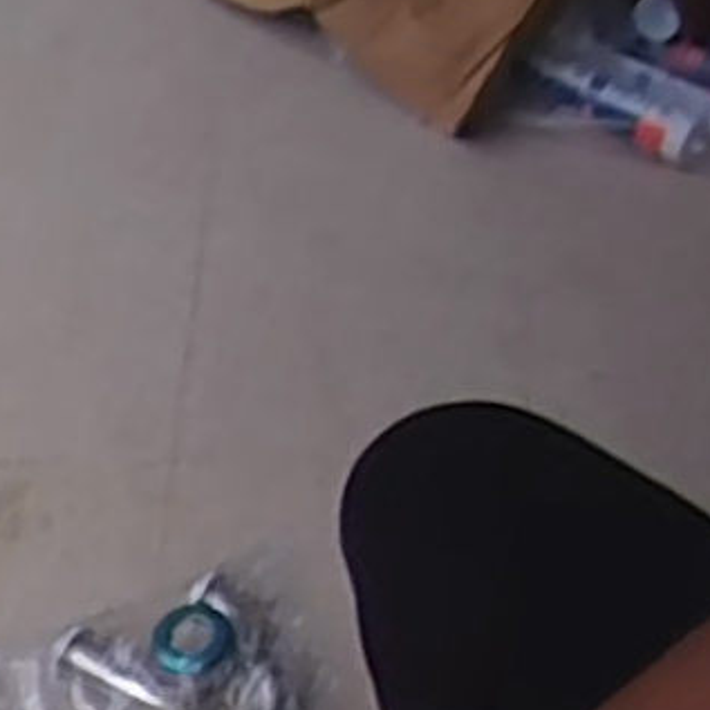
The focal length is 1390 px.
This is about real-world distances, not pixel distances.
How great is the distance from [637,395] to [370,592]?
65.4 cm

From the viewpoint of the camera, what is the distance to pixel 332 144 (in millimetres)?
1454

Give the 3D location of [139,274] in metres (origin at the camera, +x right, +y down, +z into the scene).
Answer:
(-0.203, -0.076, 1.335)

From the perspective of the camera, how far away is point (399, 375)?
1287 millimetres

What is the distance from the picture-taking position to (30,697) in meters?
1.02

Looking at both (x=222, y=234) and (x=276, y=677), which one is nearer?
(x=276, y=677)

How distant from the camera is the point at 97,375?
48.72 inches

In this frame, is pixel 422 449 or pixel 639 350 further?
pixel 639 350

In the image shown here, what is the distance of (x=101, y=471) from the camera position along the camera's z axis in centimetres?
119.5

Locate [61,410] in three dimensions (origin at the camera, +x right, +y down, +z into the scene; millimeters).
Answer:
(-256, 49, 1229)

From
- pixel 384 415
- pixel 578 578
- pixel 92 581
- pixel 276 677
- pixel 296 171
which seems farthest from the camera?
pixel 296 171

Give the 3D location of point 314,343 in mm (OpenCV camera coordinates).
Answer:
(-37, -10, 1290)

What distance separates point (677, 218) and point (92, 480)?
0.66 meters

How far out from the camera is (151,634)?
1060 millimetres

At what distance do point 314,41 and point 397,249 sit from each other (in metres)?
0.30

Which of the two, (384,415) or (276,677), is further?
(384,415)

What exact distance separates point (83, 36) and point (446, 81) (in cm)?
43.0

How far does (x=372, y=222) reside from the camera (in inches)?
54.87

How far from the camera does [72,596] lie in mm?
1128

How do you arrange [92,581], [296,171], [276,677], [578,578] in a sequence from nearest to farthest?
[578,578]
[276,677]
[92,581]
[296,171]

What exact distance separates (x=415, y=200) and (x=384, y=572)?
805 millimetres

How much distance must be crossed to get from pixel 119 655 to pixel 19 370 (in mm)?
333

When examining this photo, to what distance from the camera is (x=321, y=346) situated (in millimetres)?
1291
